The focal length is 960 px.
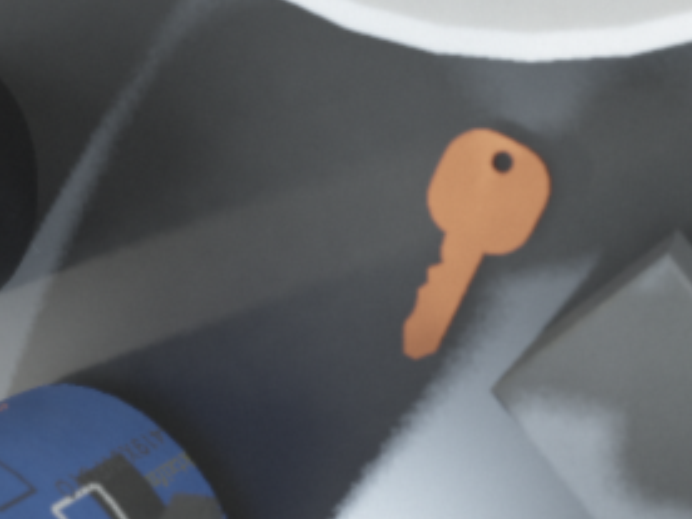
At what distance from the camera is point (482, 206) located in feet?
0.519

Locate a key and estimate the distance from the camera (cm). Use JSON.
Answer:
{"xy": [475, 224], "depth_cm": 15.9}

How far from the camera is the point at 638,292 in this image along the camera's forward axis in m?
0.122

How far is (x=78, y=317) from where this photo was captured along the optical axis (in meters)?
0.198

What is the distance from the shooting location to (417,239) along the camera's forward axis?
0.548ft

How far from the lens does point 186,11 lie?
0.585 feet
